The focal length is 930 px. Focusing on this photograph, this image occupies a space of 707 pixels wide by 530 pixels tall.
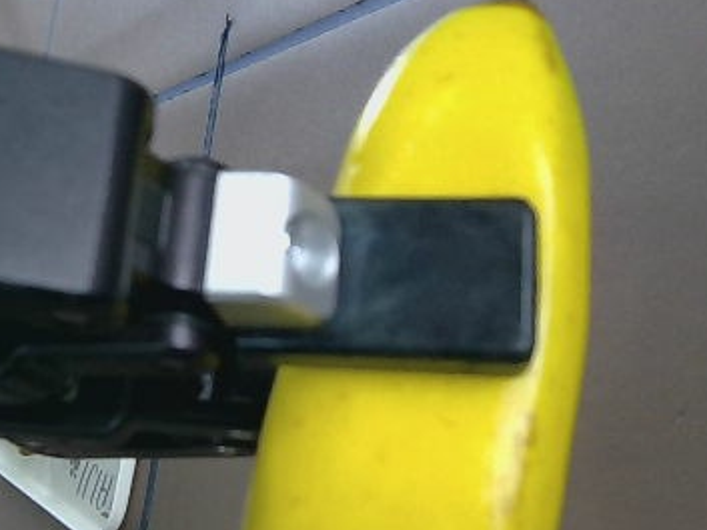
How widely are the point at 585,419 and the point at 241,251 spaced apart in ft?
0.86

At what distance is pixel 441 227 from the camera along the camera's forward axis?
0.397ft

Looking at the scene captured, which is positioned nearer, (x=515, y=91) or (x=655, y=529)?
(x=515, y=91)

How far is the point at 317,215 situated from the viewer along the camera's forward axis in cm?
11.8

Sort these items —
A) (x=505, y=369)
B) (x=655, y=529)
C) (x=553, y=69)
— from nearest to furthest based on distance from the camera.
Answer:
1. (x=505, y=369)
2. (x=553, y=69)
3. (x=655, y=529)

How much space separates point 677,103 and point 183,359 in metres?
0.28

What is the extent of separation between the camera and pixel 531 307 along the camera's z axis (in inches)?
4.58

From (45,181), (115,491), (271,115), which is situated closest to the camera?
(45,181)

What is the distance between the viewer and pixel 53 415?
0.14 meters

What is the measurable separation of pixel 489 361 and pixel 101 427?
6.1 cm

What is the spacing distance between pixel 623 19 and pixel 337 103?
7.10 inches

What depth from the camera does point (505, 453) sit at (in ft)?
0.37

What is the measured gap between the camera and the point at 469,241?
4.72 inches

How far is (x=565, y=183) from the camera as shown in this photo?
128 mm

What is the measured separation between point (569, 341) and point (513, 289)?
0.01 metres

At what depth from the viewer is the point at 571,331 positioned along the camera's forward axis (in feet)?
0.39

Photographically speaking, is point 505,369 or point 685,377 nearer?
point 505,369

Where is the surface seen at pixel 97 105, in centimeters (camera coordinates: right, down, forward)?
(-2.7, -1.7, 9.8)

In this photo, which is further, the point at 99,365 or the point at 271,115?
the point at 271,115

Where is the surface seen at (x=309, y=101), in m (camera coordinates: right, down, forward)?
(-0.026, -0.094, 0.540)

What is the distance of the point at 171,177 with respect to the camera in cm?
11.1

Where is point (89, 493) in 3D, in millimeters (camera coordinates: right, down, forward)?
(-194, 168, 659)

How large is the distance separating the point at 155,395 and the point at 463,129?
0.197 feet
